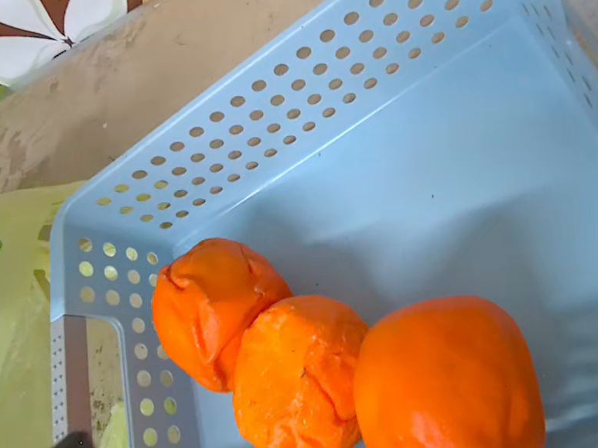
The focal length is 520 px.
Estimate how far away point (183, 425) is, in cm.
30.0
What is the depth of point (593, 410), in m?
0.219
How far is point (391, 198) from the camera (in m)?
0.295
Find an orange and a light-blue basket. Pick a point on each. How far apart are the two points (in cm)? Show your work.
Orange: pixel (452, 423), depth: about 18.0 cm
Light-blue basket: pixel (457, 139), depth: about 28.7 cm
Offset across the image: about 9.9 cm
Depth offset = 28.7 - 18.0 = 10.7 cm
Distance = sqrt(offset across the image^2 + depth offset^2) = sqrt(9.9^2 + 10.7^2) = 14.6 cm
